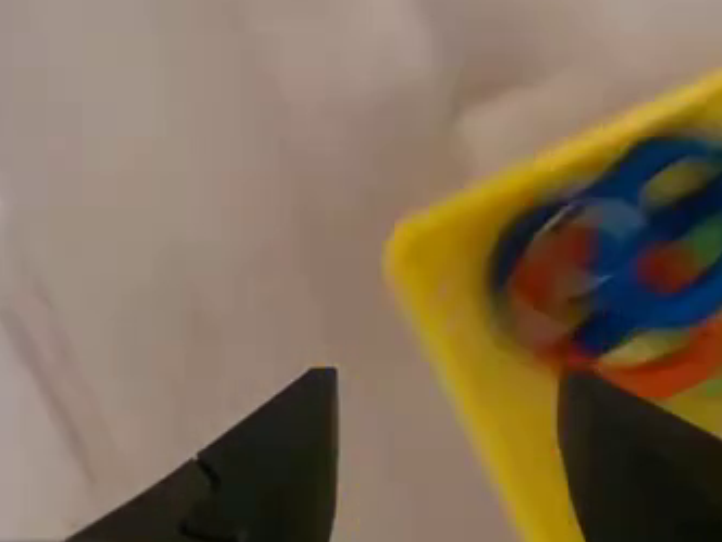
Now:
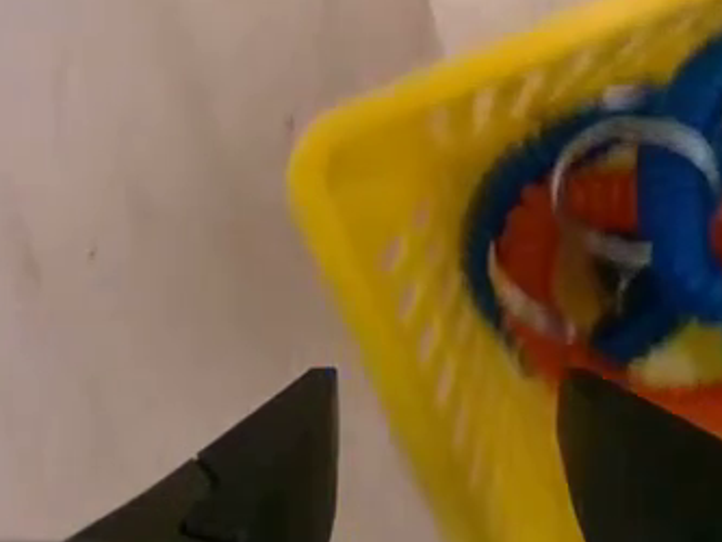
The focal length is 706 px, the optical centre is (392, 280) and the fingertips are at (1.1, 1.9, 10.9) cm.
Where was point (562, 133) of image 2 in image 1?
[545, 212]
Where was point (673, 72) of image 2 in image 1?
[613, 170]
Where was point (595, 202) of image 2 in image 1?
[569, 251]
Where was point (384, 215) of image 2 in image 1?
[438, 272]
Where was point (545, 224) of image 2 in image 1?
[539, 268]
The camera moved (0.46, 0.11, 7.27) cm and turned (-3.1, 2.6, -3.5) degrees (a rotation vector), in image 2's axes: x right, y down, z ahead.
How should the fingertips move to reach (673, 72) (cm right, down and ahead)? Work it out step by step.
Match in image 1: (613, 170)
Lens distortion: small
Without the rotation = (613, 170) rotated by (3.1, -2.6, 3.5) degrees = (588, 145)
Disparity in x = 588 − 673 = -85 px
Pixels from centre = 588 − 392 = 196 px
Depth = (focal length × move right − pixels from centre × move ahead) ÷ disparity = (706 × 0.46 − 196 × 7.27) ÷ (-85) = (324.76 − 1424.92) ÷ (-85) = -1100.16 ÷ (-85) = 12.9 cm
Right of the camera = (x − centre x) × depth ÷ focal length = (673 − 392) × 12.9 ÷ 706 = 5.1 cm
Down from the camera = (y − centre y) × depth ÷ focal length = (72 − 280) × 12.9 ÷ 706 = -3.8 cm
From the fingertips = (right, down, depth) − fingertips = (5.1, -3.8, 12.9) − (1.1, 1.9, 10.9) = (4.0, -5.7, 2.0) cm
Would the fingertips close on that exact spot? no
